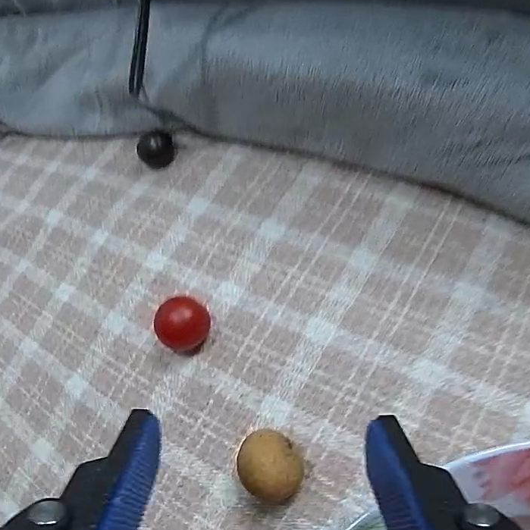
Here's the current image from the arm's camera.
> The small brown fruit at x=269, y=464 — how wide is it in reality? I need it in m. A rough figure will do. Just the number.
0.03
> please estimate depth for the small brown fruit at x=269, y=464
I need it in m. A rough figure will do. Just the number.
0.16
